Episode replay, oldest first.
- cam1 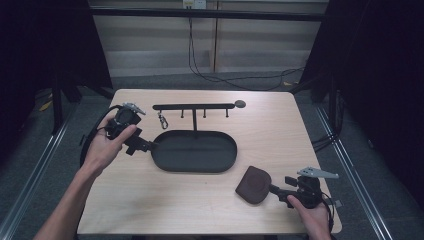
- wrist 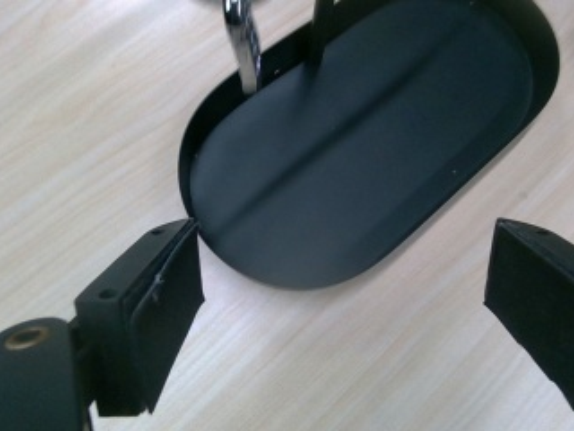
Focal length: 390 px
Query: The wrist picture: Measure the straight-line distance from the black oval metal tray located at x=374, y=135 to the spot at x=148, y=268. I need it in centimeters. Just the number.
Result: 23.2
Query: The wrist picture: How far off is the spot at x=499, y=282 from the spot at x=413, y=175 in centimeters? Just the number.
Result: 19.1
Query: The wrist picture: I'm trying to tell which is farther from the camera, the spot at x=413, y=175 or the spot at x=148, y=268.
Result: spot at x=413, y=175
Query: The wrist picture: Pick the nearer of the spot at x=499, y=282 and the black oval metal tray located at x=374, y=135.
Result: spot at x=499, y=282
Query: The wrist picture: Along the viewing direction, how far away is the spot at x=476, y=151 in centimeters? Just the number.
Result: 27.8
